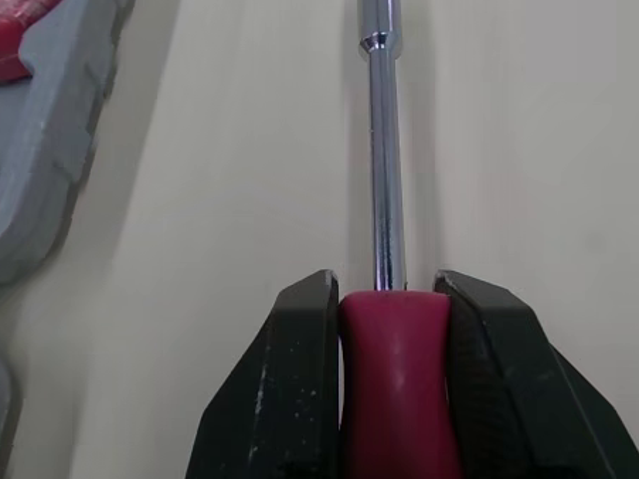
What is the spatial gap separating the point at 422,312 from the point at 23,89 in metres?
0.117

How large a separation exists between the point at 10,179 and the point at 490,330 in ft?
0.311

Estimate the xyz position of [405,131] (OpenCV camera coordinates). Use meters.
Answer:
(0.020, -0.025, 0.129)

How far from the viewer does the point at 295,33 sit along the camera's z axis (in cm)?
14.6

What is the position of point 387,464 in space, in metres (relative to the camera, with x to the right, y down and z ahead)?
(0.009, 0.031, 0.075)

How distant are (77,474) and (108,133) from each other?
78mm

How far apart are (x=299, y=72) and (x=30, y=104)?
6.1 centimetres

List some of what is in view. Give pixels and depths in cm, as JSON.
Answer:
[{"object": "nut driver", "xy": [380, 112], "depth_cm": 11.3}]

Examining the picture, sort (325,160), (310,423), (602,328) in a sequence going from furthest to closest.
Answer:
(325,160)
(602,328)
(310,423)

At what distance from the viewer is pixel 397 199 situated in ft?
0.351

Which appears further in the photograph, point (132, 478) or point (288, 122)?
point (288, 122)

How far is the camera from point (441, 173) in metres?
0.124

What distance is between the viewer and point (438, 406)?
0.258ft

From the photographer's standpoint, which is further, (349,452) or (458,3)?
(458,3)

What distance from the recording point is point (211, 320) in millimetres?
118

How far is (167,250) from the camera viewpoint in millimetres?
126

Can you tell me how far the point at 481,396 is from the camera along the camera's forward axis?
0.070m

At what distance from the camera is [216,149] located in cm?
13.5
